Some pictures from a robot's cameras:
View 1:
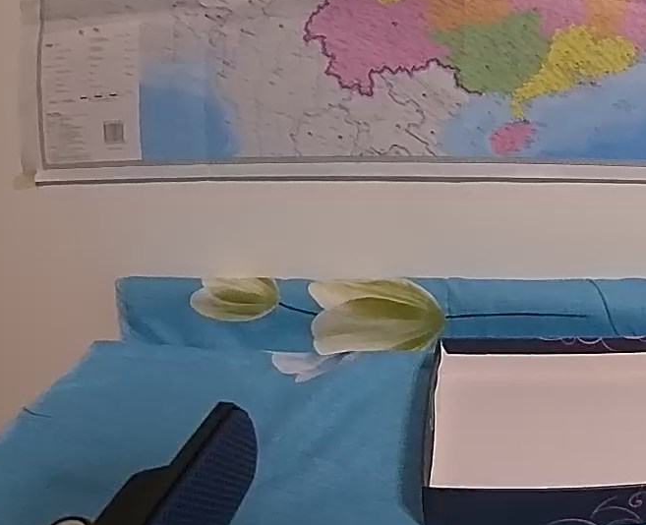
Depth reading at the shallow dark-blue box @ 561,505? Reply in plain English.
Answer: The range from the camera to the shallow dark-blue box @ 561,505 is 11.0 in.
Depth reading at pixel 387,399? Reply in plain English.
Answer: In this image, the depth of pixel 387,399 is roughly 17.1 in.
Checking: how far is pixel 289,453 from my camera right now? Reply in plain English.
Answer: The distance from the camera to pixel 289,453 is 15.0 in.
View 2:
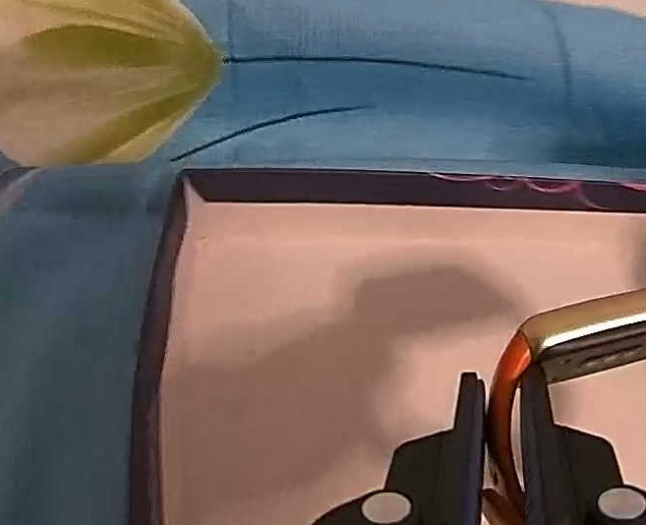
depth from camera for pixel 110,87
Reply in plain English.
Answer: The camera sees pixel 110,87 at a depth of 9.5 in.
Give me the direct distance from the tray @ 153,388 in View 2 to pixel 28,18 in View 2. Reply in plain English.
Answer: Between the tray @ 153,388 in View 2 and pixel 28,18 in View 2, the distance is 6.8 in.
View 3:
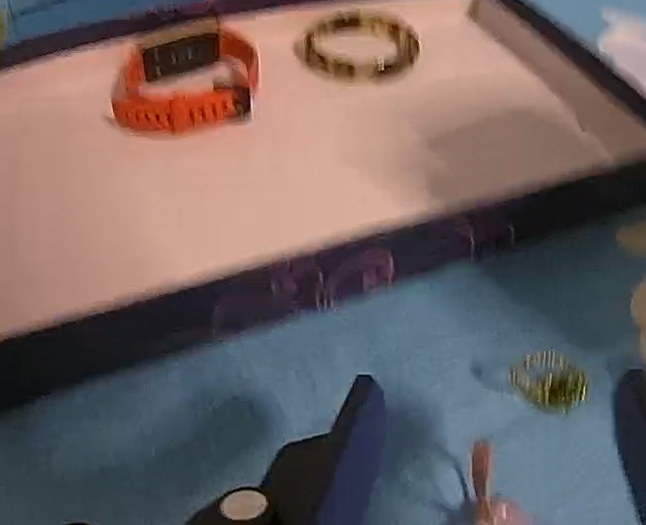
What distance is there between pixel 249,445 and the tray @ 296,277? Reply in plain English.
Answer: The distance separating pixel 249,445 and the tray @ 296,277 is roughly 2.0 in.
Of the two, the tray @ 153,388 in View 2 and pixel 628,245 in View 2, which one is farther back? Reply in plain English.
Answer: Depth comparison of the tray @ 153,388 in View 2 and pixel 628,245 in View 2: the farther is pixel 628,245 in View 2.
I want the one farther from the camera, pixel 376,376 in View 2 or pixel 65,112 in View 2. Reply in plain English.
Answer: Depth comparison of pixel 376,376 in View 2 and pixel 65,112 in View 2: the farther is pixel 65,112 in View 2.
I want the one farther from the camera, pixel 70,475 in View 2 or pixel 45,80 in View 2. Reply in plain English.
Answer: Of pixel 70,475 in View 2 and pixel 45,80 in View 2, the one farther from the camera is pixel 45,80 in View 2.
